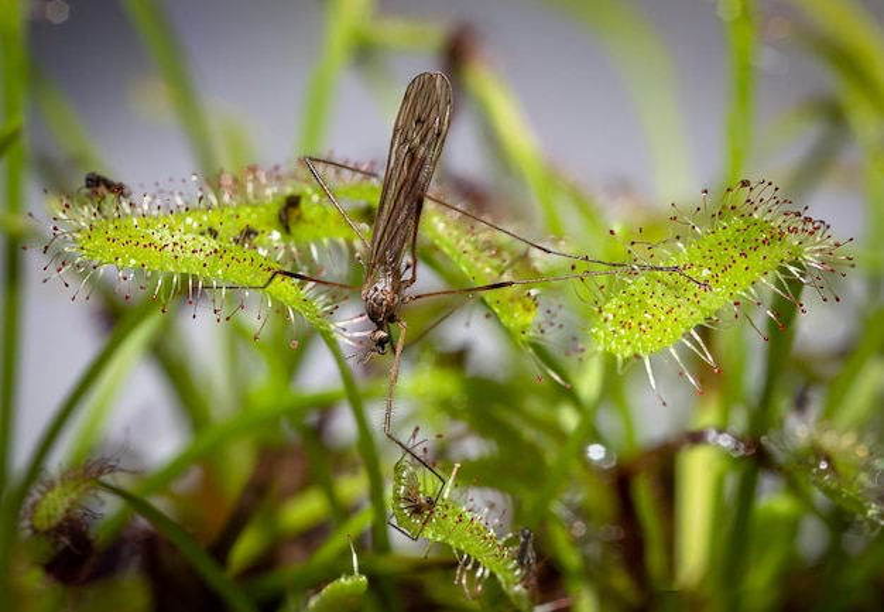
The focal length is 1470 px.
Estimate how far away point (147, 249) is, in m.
0.08
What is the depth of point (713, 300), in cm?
7.7
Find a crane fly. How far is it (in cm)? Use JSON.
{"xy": [404, 225], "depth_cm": 8.4}
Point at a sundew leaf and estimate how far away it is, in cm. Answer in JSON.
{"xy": [205, 238], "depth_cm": 8.0}
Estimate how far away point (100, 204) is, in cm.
8.2
